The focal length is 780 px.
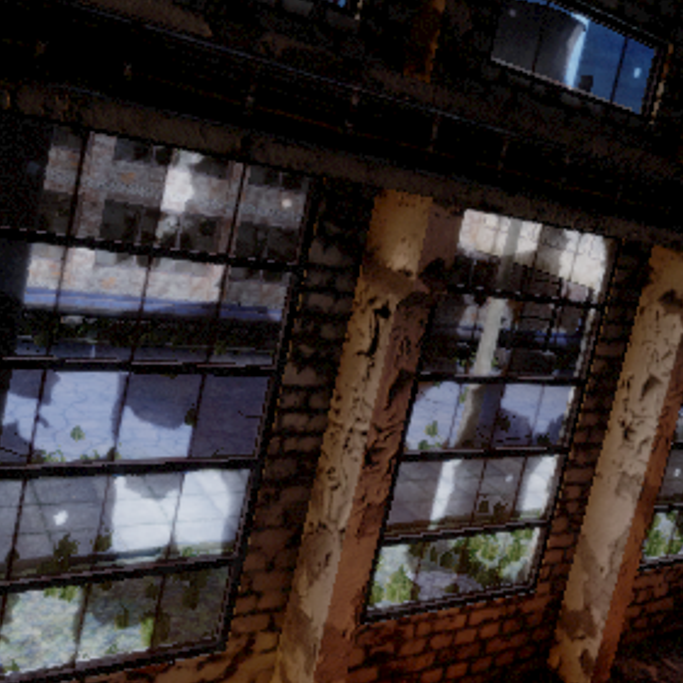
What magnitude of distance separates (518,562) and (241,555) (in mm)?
8820

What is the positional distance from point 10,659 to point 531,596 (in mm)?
6761

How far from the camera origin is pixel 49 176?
81.8ft

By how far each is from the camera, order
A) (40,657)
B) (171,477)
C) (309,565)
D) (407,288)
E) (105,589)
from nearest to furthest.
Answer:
1. (407,288)
2. (309,565)
3. (40,657)
4. (105,589)
5. (171,477)

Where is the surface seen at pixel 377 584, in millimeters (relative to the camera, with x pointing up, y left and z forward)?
(-4060, -719, 13710)

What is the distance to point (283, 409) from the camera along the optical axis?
821 centimetres

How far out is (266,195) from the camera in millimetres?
28242

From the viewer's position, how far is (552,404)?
2805 centimetres

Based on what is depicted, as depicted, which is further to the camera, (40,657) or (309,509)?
(40,657)

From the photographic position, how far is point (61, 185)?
82.6ft

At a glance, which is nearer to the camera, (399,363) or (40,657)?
(399,363)

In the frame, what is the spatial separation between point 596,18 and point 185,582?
1042 centimetres

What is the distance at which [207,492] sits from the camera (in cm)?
1648

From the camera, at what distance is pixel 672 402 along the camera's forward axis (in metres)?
10.0

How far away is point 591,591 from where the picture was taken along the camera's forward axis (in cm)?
1089

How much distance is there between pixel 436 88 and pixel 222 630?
19.5 ft

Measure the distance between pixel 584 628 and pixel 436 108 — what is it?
779 centimetres

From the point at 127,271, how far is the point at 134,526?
1384 centimetres

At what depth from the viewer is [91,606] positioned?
12319mm

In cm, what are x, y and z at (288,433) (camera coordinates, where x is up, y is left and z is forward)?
(-92, 49, 832)

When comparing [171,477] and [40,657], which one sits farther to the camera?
[171,477]

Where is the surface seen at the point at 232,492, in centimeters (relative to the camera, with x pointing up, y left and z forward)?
(-297, 208, 1667)

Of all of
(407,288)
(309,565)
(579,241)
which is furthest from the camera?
(579,241)
